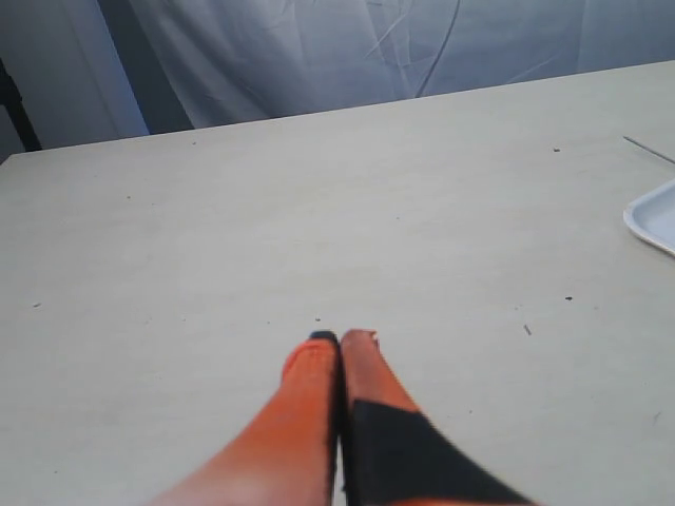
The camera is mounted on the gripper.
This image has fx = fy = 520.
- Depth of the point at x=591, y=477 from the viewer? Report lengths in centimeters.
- 25.3 cm
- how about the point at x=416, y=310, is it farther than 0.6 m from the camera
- No
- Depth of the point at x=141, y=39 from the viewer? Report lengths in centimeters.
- 90.7 cm
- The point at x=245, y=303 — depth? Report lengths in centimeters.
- 39.0 cm
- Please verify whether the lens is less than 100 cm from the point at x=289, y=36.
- Yes
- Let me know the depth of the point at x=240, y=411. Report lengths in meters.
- 0.310 m
